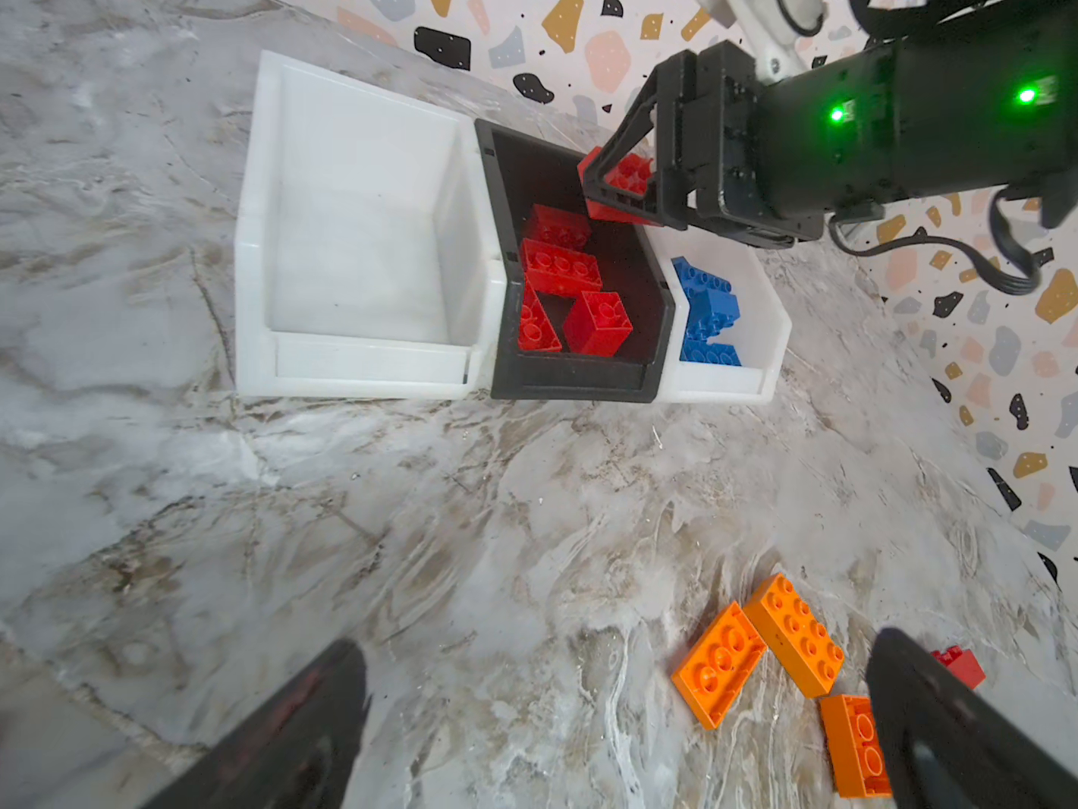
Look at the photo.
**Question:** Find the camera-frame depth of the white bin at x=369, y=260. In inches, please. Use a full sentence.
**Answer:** In this image, the depth of the white bin at x=369, y=260 is roughly 13.4in.

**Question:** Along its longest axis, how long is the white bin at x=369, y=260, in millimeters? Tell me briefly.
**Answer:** Tip to tip, the white bin at x=369, y=260 measures about 185mm.

